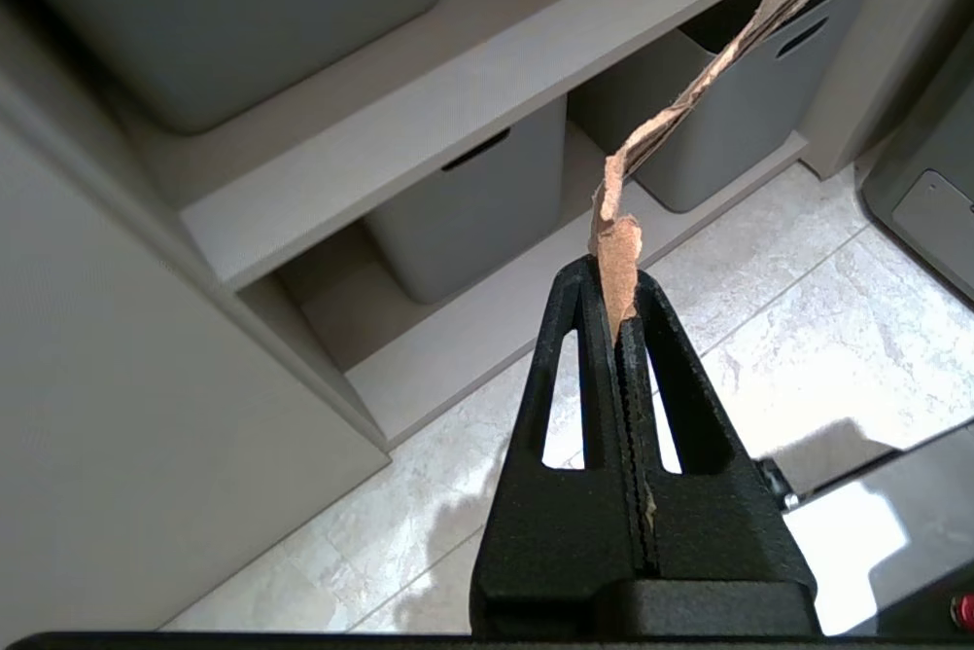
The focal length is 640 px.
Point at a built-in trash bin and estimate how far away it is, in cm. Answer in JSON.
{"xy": [456, 225], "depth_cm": 70.3}
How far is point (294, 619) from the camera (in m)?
0.72
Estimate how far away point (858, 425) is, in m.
0.80
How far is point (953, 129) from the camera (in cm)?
72.7
